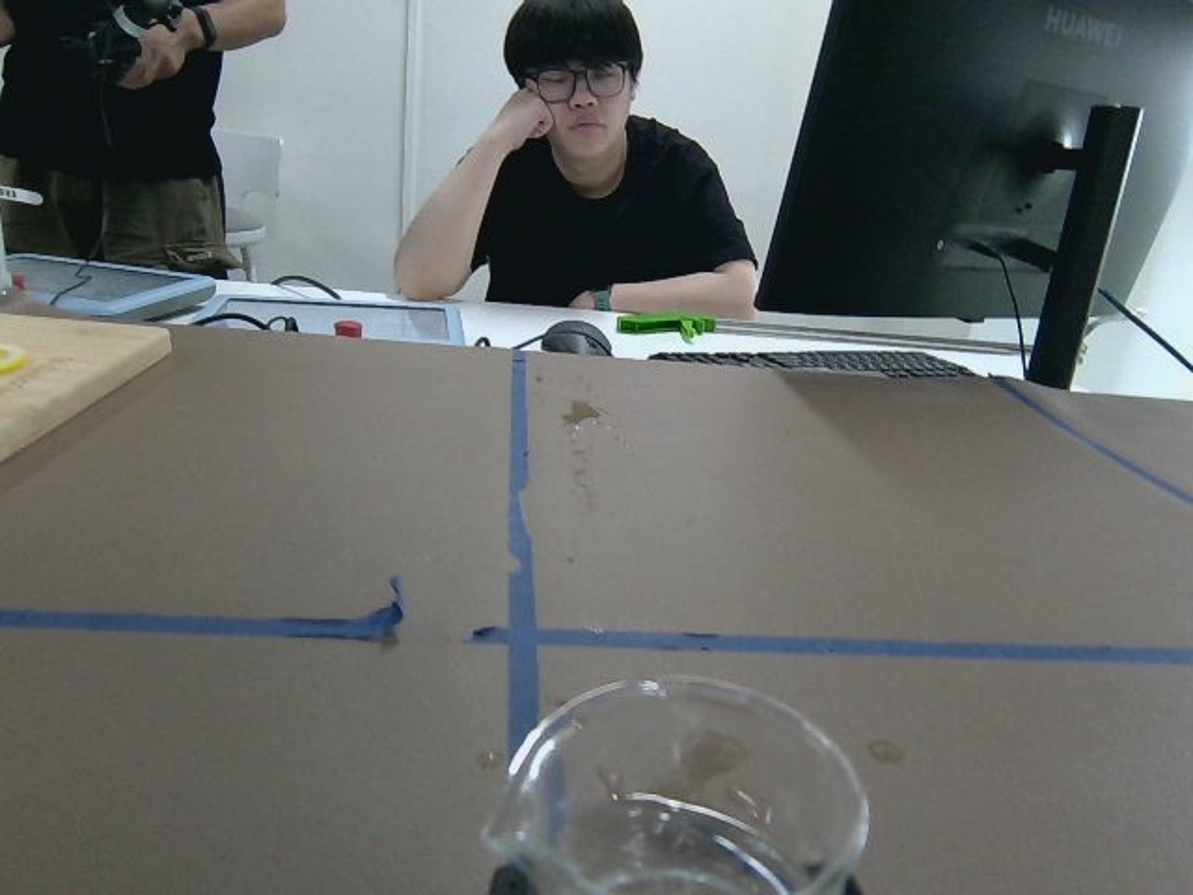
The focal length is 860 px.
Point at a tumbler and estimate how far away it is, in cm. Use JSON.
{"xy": [683, 800], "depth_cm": 21.5}
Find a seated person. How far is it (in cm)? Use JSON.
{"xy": [578, 178], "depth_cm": 134.9}
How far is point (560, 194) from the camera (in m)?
1.363
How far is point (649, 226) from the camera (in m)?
1.387
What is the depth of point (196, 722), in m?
0.250
